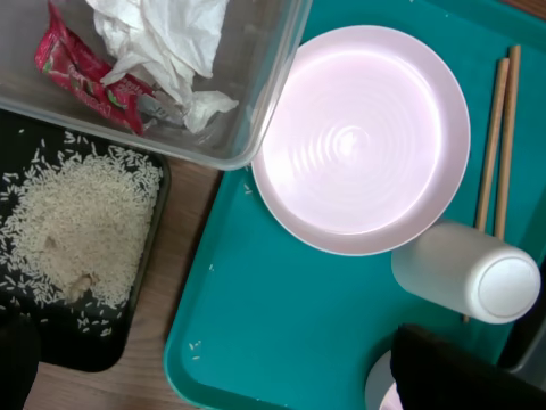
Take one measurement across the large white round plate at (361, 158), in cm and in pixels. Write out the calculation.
Actual span ≈ 18.9 cm
Edge pixels: (325, 250), (411, 36)
Apparent span = √((411 - 325)² + (250 - 36)²) = 231 px
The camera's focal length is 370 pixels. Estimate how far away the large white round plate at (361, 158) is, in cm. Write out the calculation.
Distance from the camera = focal length · actual span / apparent span = 370 · 18.9 / 231 = 30.3 cm
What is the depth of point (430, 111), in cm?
32.0
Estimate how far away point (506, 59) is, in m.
0.321
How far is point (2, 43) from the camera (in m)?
0.290
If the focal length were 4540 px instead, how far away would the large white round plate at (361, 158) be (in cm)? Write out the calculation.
Distance from the camera = focal length · actual span / apparent span = 4540 · 18.9 / 231 = 371.5 cm
